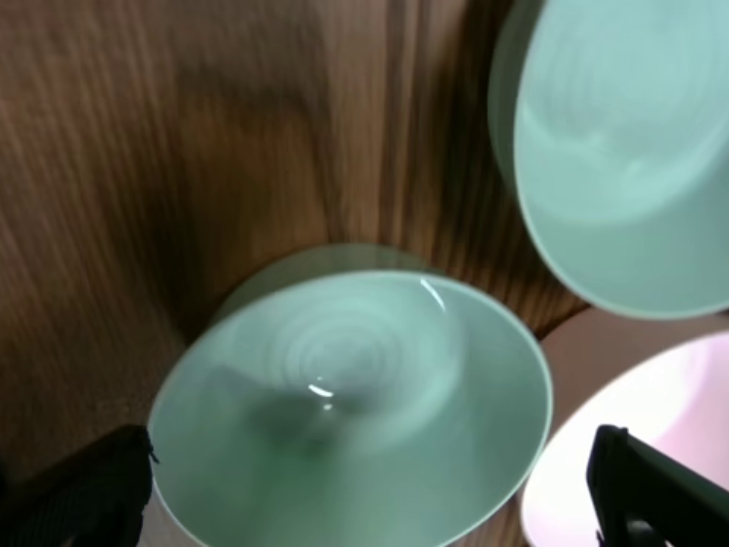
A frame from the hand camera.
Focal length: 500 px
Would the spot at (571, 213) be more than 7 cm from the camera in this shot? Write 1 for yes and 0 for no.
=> 1
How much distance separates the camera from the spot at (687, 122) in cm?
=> About 16.6 cm.
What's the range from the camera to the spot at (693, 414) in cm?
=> About 21.9 cm.
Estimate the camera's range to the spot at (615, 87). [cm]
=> About 15.5 cm.
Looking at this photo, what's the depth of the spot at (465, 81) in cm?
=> About 14.8 cm.
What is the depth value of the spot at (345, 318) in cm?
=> About 17.7 cm.
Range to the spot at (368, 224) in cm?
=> About 16.3 cm.
